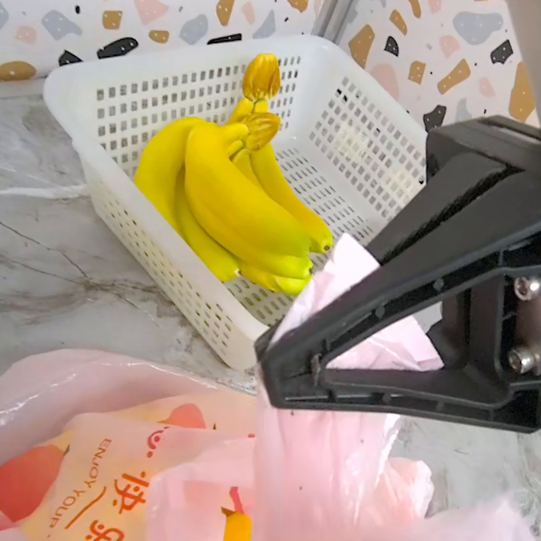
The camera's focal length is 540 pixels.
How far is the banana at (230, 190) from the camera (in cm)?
41.6
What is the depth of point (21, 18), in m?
0.49
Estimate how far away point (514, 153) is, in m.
0.14
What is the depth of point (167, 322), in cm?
44.2
